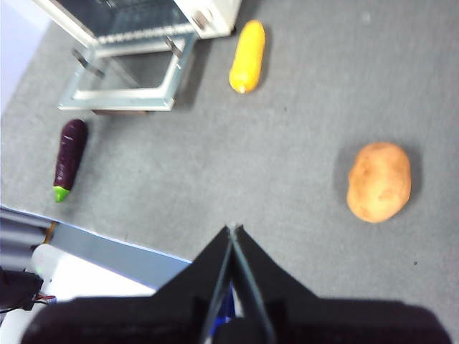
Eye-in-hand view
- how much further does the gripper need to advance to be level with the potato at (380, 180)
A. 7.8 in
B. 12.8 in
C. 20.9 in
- A. 7.8 in
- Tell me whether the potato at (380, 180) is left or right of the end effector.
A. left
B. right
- B. right
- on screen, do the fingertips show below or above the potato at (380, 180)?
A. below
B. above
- A. below
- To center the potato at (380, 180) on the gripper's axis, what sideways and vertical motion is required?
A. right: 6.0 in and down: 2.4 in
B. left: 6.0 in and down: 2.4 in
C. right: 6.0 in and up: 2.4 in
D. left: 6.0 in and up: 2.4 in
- A. right: 6.0 in and down: 2.4 in
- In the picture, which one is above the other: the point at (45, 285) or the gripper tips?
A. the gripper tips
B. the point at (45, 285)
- A. the gripper tips
